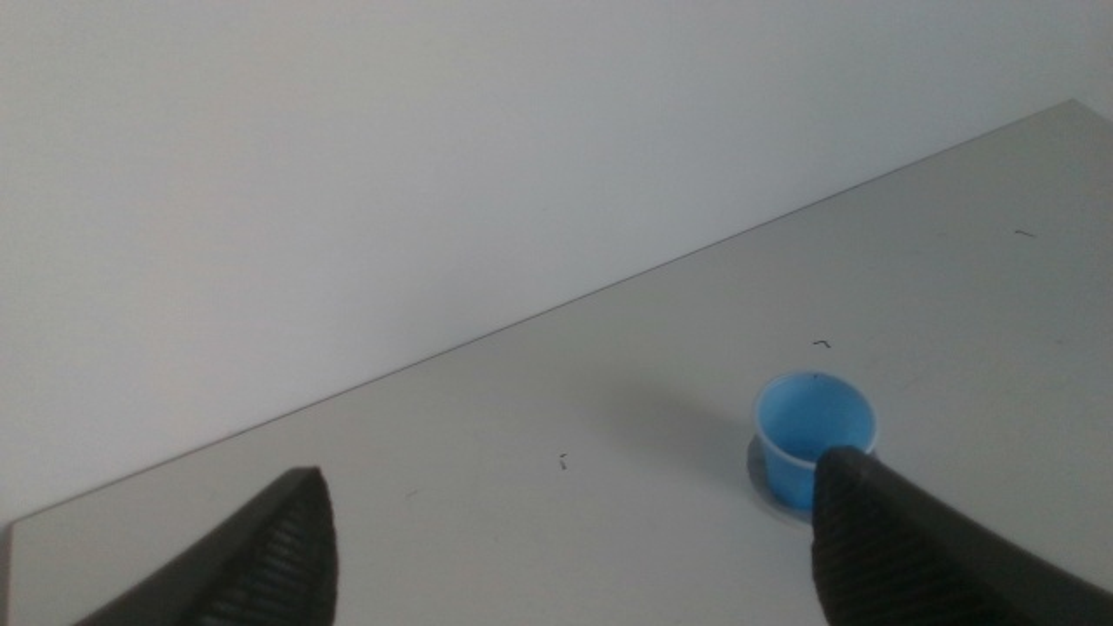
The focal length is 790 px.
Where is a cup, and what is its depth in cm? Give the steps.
Location: (813, 414)
Endpoints: (762, 449), (876, 424)
Apparent size = sqrt((876 - 762)**2 + (449 - 424)**2) = 117 px
Actual size ~ 7.6 cm
Distance = focal length * actual size / apparent size = 790 * 7.6 / 117 = 51.3 cm
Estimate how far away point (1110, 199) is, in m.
0.713
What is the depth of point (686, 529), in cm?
53.5
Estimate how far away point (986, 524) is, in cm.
51.7
